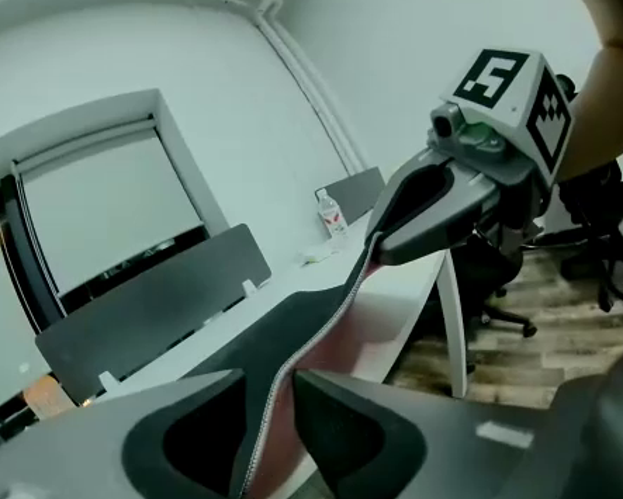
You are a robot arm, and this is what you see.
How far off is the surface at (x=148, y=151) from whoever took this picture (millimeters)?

786 millimeters

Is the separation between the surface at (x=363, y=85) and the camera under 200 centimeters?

yes

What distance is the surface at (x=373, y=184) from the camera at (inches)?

57.7 inches

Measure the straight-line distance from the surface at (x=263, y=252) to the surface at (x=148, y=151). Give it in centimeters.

75.3 centimeters

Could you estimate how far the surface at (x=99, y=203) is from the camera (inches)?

23.7 inches

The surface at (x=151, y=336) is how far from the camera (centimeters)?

47.9 centimeters

